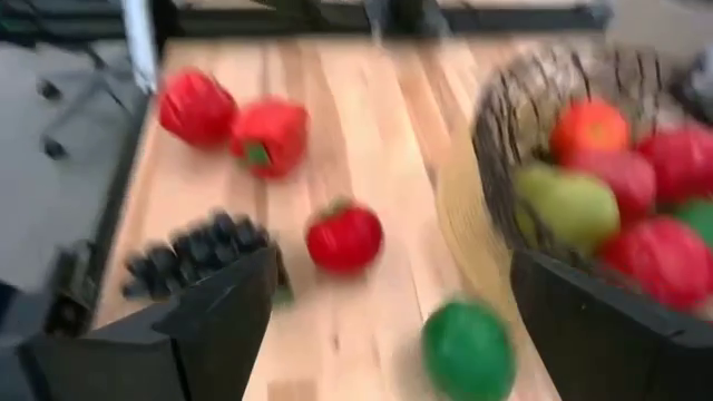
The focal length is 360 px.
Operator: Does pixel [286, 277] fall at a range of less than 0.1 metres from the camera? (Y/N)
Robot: N
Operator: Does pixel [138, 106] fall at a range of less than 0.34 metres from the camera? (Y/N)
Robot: N
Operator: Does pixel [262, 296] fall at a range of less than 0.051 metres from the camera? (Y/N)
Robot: N
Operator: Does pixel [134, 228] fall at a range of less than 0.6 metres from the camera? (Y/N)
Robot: Y
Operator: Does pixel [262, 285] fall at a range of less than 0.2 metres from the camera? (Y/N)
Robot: Y
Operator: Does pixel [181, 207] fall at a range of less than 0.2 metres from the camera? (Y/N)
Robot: N
